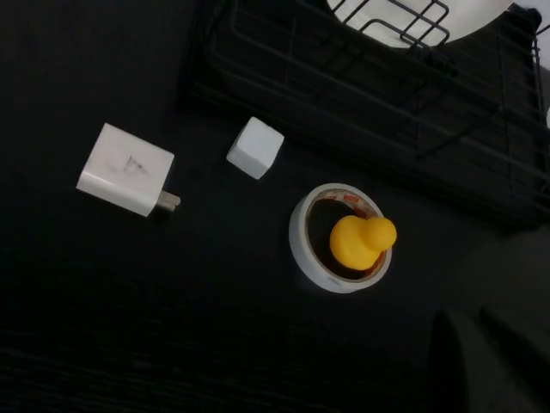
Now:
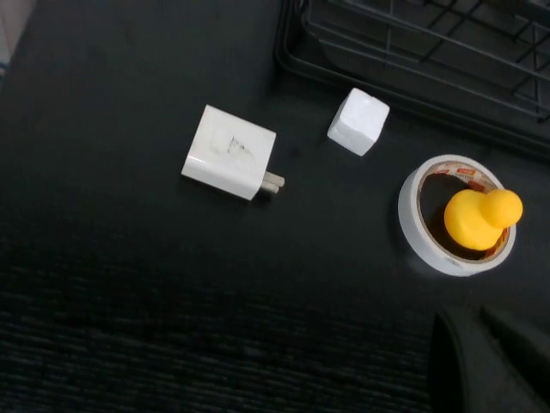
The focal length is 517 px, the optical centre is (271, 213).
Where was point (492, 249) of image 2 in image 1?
[370, 270]
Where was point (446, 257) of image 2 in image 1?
[328, 276]
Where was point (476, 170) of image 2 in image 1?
[360, 198]
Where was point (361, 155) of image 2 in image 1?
[257, 178]
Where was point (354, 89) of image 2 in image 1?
[252, 118]
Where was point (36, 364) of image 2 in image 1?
out of view
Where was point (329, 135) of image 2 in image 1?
[228, 158]
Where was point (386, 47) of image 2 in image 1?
[283, 82]
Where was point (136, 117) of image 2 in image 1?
[33, 131]
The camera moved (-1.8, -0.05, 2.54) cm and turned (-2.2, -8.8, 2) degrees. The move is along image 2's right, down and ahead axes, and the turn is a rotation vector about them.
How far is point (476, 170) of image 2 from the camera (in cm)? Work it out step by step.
In image 1: (360, 198)
Lens distortion: small
Without the rotation = (360, 198) rotated by (2.2, 8.8, -2) degrees = (444, 172)
Shift in x = 444 - 476 = -32 px
Pixels from centre = 444 - 271 = 173 px
Depth = (focal length * move right - pixels from centre * move ahead) / shift = (517 * (-1.8) - 173 * 2.54) / (-32) = (-930.6 - 439.42) / (-32) = -1370.02 / (-32) = 42.8 cm
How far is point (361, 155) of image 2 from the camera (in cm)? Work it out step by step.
In image 1: (257, 178)
Lens distortion: small
Without the rotation = (257, 178) rotated by (2.2, 8.8, -2) degrees = (335, 157)
Shift in x = 335 - 361 = -26 px
Pixels from centre = 335 - 271 = 64 px
Depth = (focal length * move right - pixels from centre * move ahead) / shift = (517 * (-1.8) - 64 * 2.54) / (-26) = (-930.6 - 162.56) / (-26) = -1093.16 / (-26) = 42.0 cm
